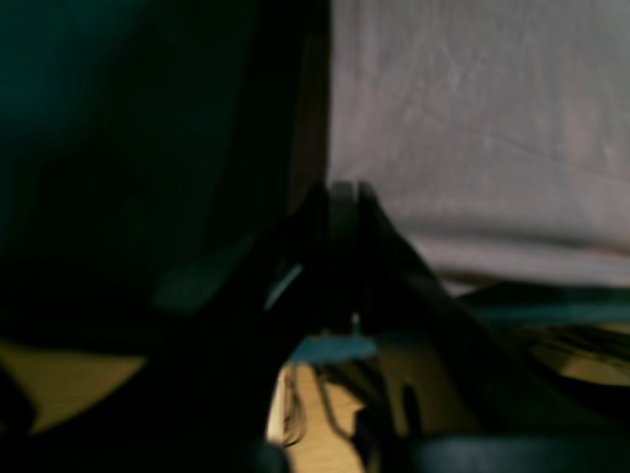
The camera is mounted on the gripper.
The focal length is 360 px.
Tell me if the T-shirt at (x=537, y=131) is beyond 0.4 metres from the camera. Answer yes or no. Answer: No.
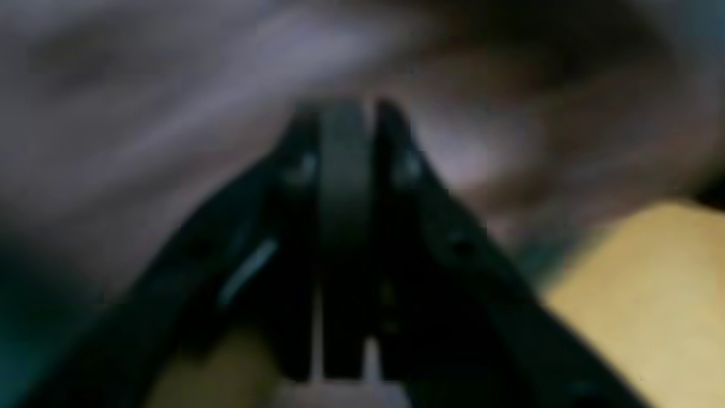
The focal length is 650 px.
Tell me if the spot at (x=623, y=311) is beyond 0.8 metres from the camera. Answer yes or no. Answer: Yes.
